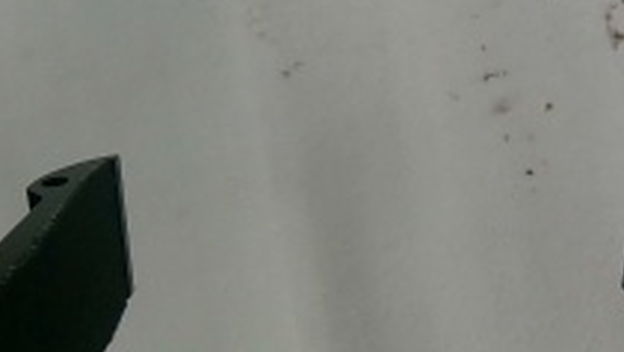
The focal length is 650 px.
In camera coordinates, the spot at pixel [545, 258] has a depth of 0.202 m.
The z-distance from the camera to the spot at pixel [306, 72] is 0.205 m.
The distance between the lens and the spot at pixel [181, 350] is 0.206 m.
